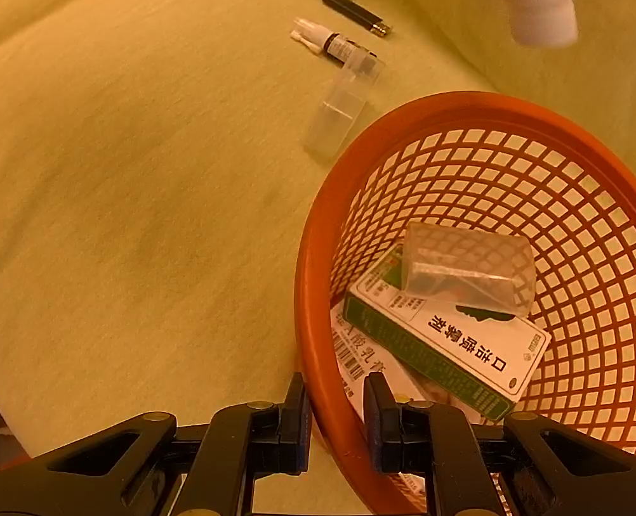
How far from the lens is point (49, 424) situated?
0.23 meters

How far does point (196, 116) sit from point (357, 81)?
0.507 ft

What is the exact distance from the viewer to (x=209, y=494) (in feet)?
0.20

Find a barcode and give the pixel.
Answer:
[352, 357]

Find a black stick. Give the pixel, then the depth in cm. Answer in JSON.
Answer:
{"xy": [356, 13], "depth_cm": 42.9}

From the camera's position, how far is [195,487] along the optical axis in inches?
2.48

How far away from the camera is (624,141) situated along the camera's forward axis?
415 mm

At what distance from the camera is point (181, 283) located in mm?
288

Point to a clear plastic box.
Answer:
(469,267)

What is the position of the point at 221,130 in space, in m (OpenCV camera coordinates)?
(-0.075, -0.100, 0.338)

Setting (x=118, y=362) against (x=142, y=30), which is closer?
(x=118, y=362)

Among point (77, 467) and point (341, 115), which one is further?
point (341, 115)

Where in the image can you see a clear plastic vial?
[342, 105]

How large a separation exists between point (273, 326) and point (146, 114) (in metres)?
0.19

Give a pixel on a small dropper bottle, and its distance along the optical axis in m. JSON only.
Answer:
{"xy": [329, 42], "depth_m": 0.395}

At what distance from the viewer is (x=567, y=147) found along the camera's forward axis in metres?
0.20

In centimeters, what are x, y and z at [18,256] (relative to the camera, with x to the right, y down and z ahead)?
(-20.5, -0.2, 26.3)

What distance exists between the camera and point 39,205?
27.9 cm

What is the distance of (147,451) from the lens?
72 millimetres

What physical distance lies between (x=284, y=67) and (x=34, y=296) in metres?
0.28

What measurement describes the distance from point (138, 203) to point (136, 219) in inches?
0.49
